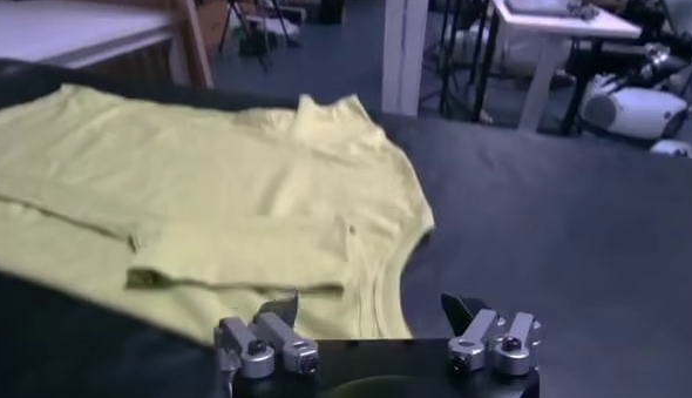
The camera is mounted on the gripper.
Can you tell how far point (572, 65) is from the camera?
3.10m.
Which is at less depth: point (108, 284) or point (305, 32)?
Point (108, 284).
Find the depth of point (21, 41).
0.89m.
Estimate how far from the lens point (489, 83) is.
3.08m.
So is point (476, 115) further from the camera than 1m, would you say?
Yes.
